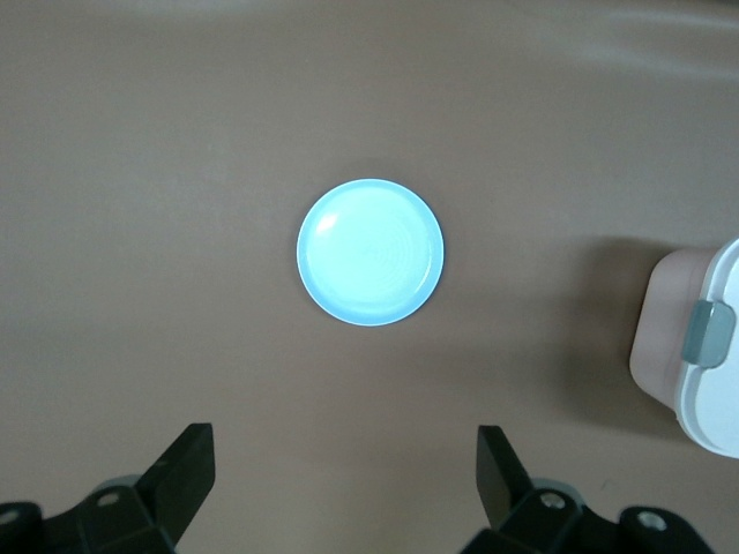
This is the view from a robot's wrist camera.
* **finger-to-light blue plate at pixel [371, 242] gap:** 43 centimetres
